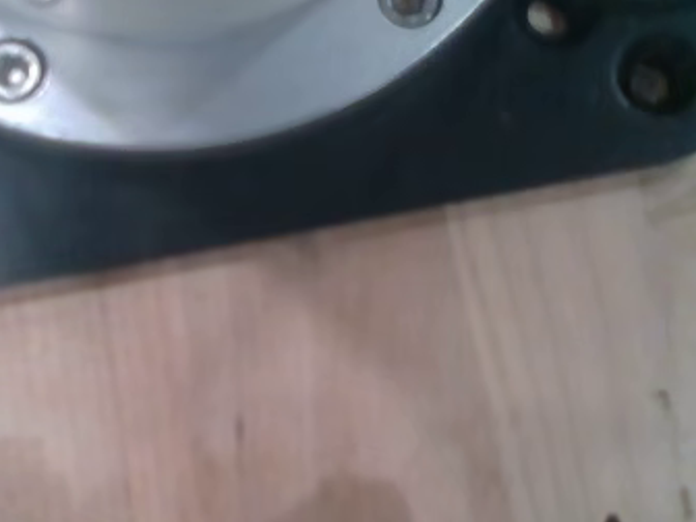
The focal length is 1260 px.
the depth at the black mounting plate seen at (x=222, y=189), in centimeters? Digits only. 17.3
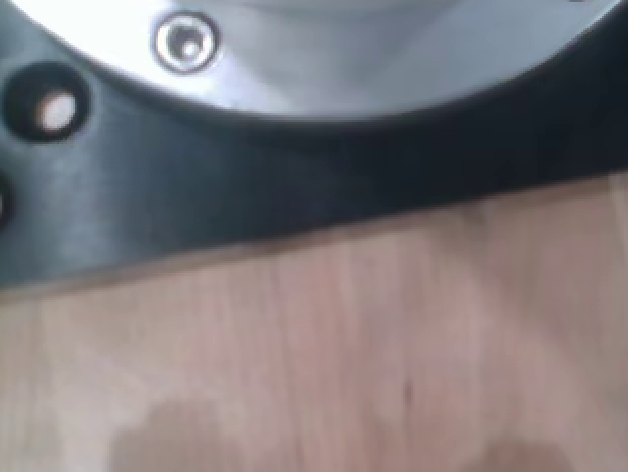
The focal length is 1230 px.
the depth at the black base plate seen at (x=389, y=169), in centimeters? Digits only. 17.3
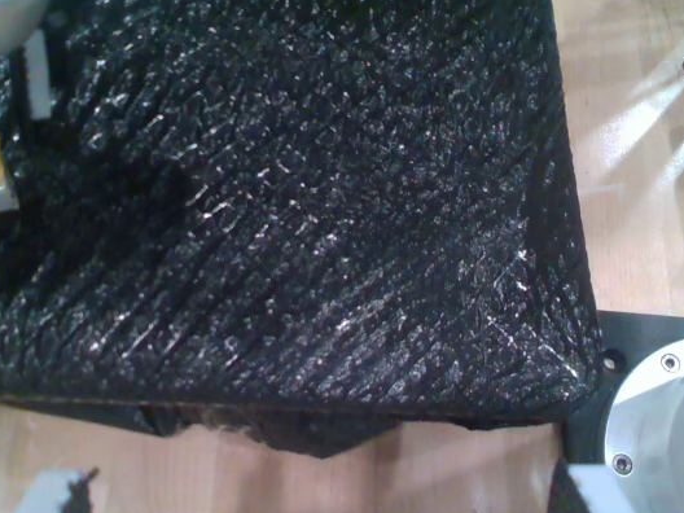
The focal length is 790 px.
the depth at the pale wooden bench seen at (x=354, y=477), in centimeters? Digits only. 33.3
